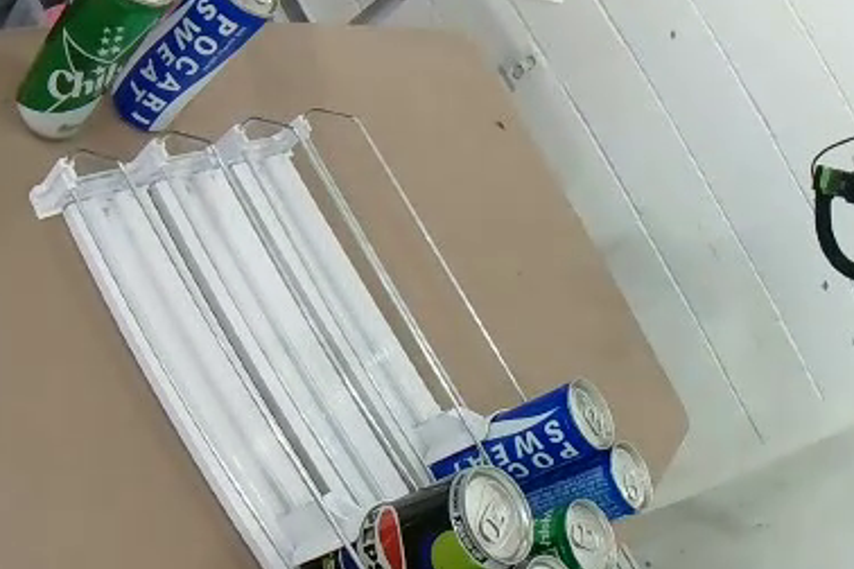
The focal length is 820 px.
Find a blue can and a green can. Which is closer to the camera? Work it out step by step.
Blue can: at (550, 432), depth ~ 53.5 cm
Green can: at (577, 534), depth ~ 47.1 cm
Depths: 47.1 < 53.5
Closer to the camera: green can
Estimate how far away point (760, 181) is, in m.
1.808
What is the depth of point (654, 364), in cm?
103.4
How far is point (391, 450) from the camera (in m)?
0.571
